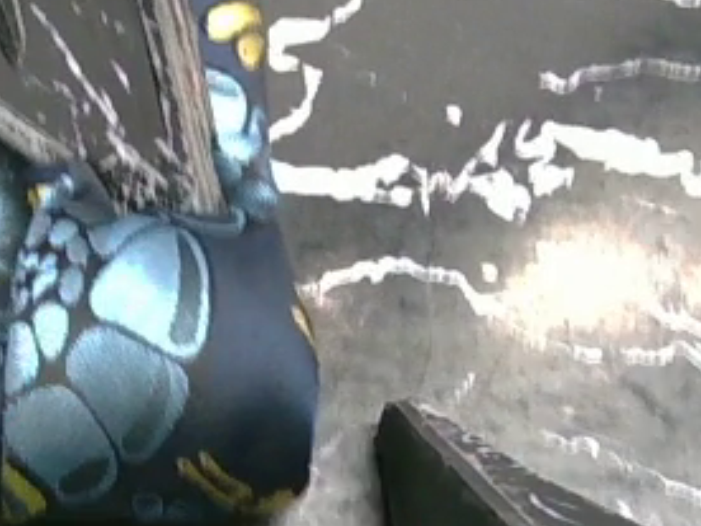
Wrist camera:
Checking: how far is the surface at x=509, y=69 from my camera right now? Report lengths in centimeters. 19.1 centimeters
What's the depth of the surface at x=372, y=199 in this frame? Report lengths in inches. 6.9 inches
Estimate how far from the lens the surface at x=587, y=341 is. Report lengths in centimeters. 16.8 centimeters
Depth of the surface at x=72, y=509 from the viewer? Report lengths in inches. 4.9 inches
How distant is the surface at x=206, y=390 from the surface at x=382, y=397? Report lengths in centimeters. 4.5 centimeters
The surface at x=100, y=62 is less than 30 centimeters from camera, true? Yes
